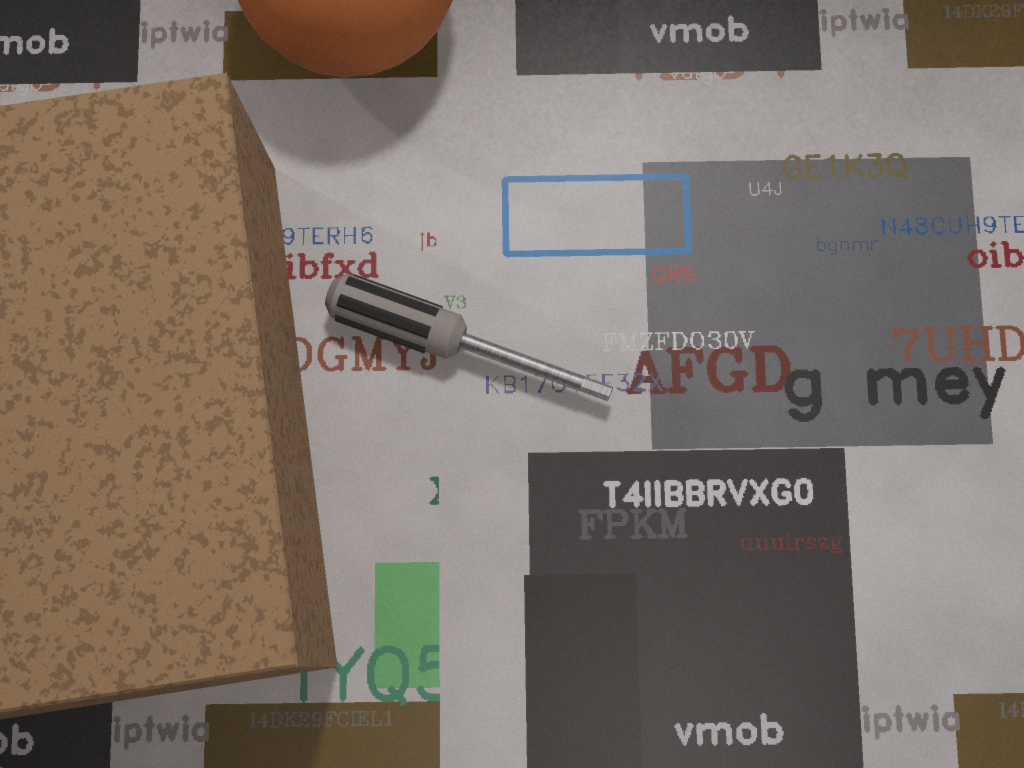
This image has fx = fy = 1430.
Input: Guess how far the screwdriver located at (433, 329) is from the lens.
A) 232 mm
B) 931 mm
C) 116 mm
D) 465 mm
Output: D) 465 mm
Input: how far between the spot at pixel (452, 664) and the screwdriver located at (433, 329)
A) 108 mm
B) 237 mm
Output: A) 108 mm
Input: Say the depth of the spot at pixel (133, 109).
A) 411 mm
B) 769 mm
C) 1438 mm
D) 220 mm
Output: A) 411 mm
